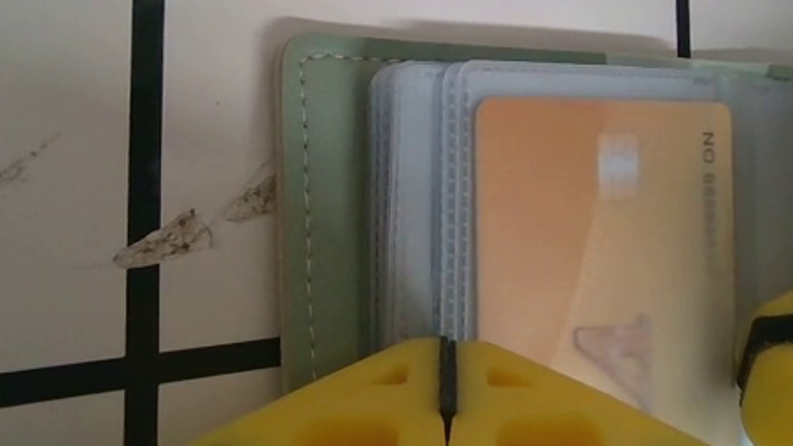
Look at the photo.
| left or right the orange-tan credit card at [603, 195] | Right. |
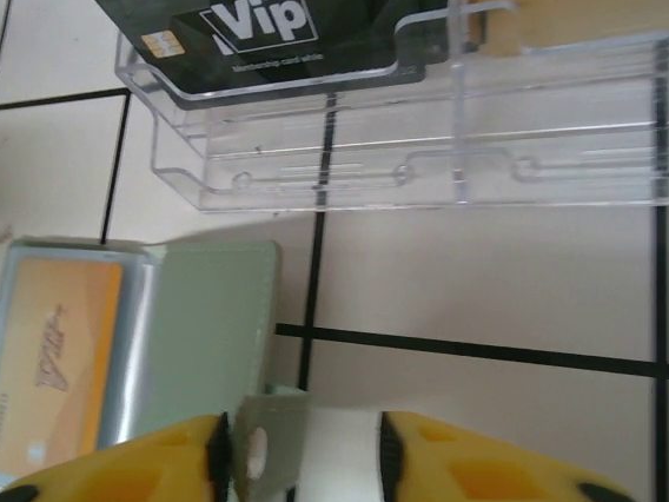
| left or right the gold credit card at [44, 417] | Left. |
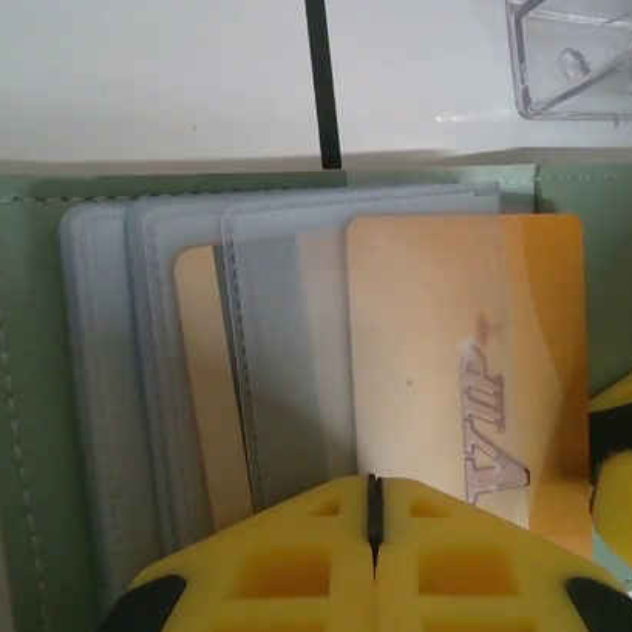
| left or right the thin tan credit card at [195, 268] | Left. |
